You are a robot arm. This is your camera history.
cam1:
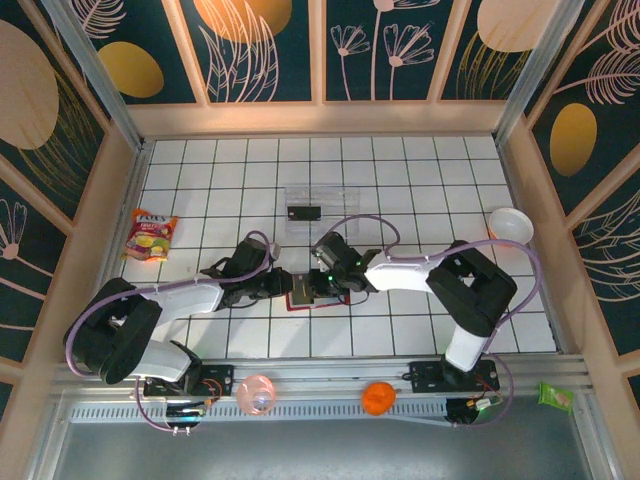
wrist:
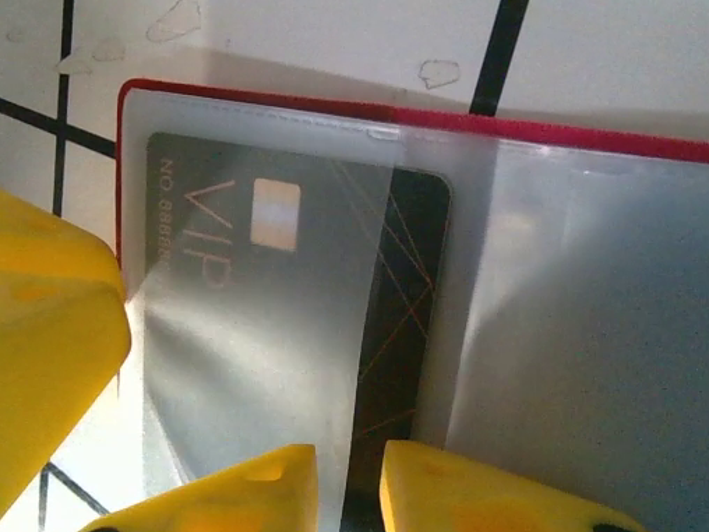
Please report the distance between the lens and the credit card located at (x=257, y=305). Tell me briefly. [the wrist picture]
From the lens, the credit card located at (x=257, y=305) is about 9.5cm away.
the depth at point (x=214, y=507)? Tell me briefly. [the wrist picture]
Point (x=214, y=507) has a depth from the camera of 7.0cm.
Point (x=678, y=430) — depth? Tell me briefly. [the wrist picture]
The z-distance from the camera to point (x=678, y=430) is 6.9cm.
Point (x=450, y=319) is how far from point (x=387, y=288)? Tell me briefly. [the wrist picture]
Between point (x=387, y=288) and point (x=450, y=319), the distance is 1.0cm.
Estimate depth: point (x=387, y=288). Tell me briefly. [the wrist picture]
Along the camera's viewing axis, point (x=387, y=288) is 8.3cm out.
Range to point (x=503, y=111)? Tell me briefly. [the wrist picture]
Point (x=503, y=111) is at a depth of 7.9cm.
